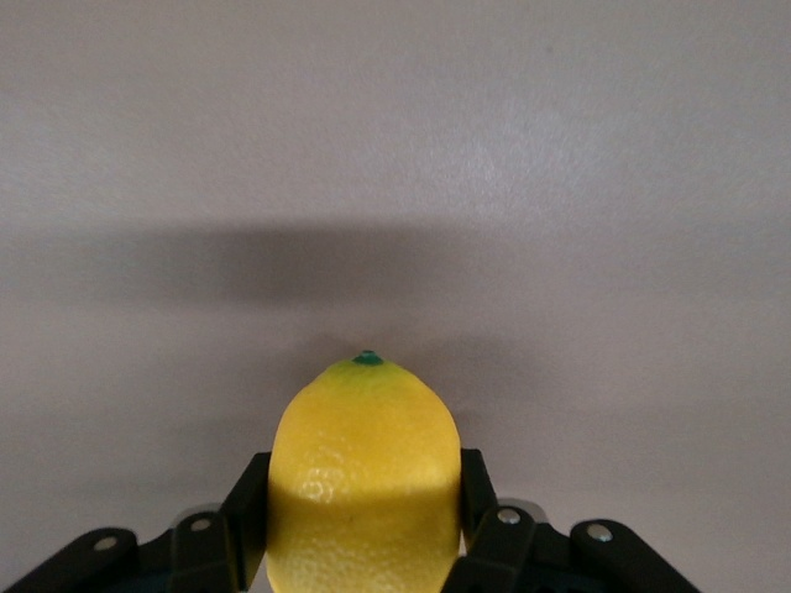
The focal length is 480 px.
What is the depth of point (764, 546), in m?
0.19
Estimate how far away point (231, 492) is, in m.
0.13
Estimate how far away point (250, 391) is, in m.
0.18
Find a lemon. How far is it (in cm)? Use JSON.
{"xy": [366, 463], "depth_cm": 12.9}
